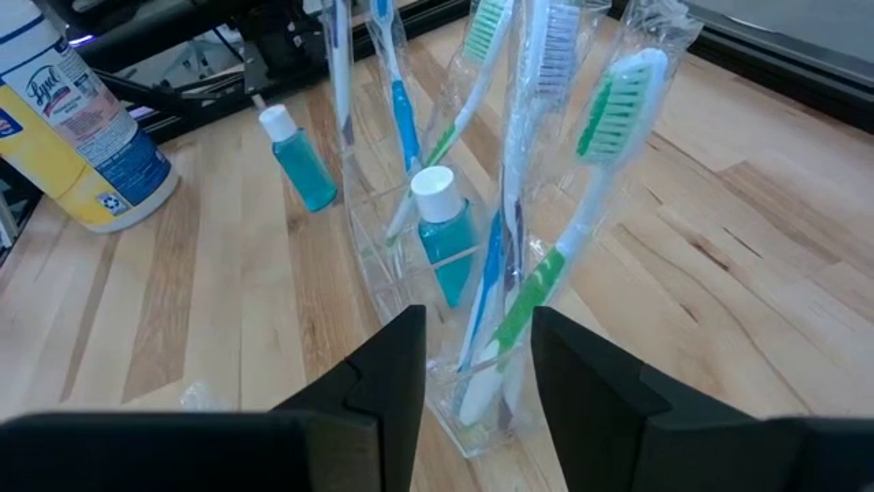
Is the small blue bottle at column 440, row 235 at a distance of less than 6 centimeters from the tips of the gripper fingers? no
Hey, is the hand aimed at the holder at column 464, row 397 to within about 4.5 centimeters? no
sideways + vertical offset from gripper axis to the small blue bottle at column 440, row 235 It's 0.8 centimeters left and 2.2 centimeters down.
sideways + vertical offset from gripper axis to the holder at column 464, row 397 You'd move 0.4 centimeters right and 9.0 centimeters down.
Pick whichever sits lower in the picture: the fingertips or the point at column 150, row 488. The point at column 150, row 488 is lower in the picture.
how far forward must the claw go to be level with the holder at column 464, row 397 Around 8.3 centimeters forward.
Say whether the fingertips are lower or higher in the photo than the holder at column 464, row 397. The fingertips are higher in the photo.
